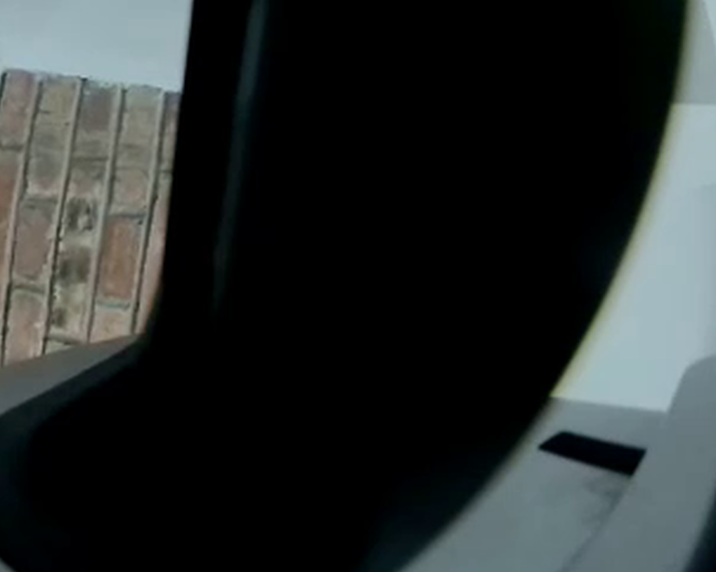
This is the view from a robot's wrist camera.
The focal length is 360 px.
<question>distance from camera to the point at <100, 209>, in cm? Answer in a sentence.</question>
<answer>It's roughly 32.4 centimeters from the lens.</answer>
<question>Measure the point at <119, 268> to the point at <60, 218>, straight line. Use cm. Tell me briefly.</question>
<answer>roughly 9.3 centimeters</answer>
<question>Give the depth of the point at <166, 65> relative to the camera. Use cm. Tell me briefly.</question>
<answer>29.2 centimeters or so.</answer>
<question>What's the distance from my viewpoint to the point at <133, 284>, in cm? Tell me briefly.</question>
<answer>About 36.7 centimeters from the camera.</answer>
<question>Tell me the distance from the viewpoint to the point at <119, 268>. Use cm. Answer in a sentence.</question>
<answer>The camera is 35.4 centimeters from the point at <119, 268>.</answer>
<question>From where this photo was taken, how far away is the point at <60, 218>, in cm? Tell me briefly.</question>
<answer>About 30.3 centimeters from the camera.</answer>
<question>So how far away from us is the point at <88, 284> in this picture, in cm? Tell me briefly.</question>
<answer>Close to 34.0 centimeters.</answer>
